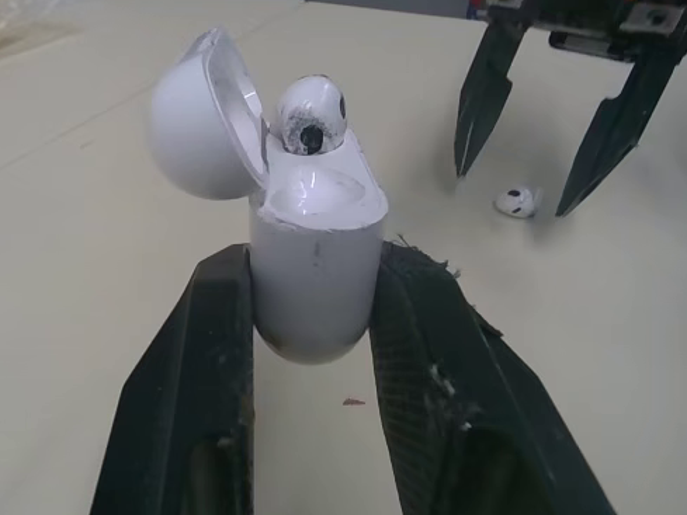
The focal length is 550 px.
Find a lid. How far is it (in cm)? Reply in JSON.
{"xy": [205, 124], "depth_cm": 7.3}
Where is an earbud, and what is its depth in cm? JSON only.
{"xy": [312, 124], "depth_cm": 8.1}
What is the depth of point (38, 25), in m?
0.537
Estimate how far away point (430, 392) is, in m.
0.063
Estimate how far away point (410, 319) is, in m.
0.069
